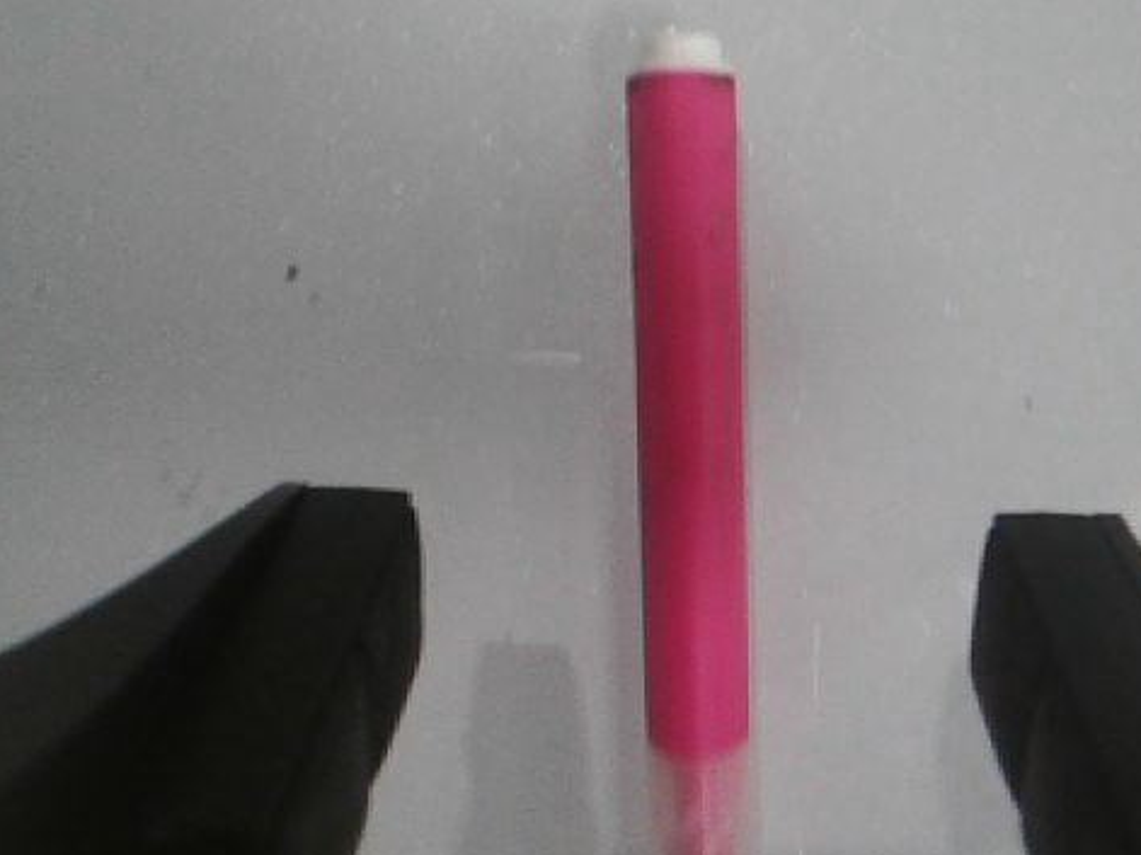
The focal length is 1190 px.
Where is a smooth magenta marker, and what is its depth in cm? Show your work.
Pixel: (686, 88)
Opposite edges: (640, 490), (744, 487)
Apparent size = √((744 − 640)² + (490 − 487)²) = 104 px
Actual size ≈ 1.5 cm
Distance from the camera = focal length × actual size ÷ apparent size = 1190 × 1.5 ÷ 104 = 17.2 cm
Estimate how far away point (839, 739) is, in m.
0.179
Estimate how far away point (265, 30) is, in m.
0.178
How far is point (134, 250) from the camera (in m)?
0.180
